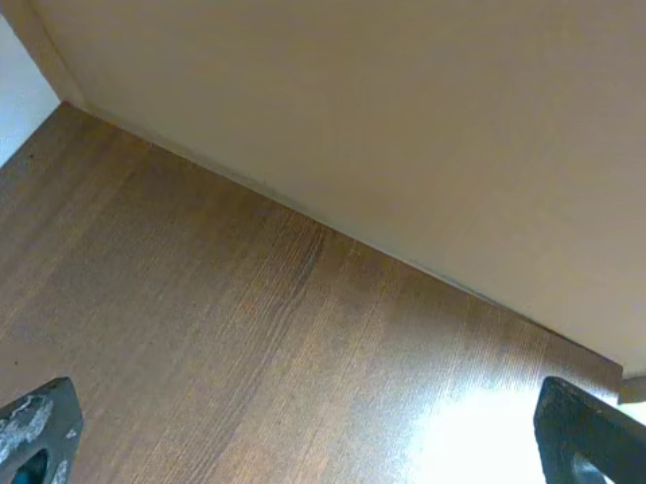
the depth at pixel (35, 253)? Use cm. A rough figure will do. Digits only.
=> 51
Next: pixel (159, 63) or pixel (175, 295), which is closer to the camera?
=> pixel (159, 63)
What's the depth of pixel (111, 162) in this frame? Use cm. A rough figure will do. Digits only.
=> 56
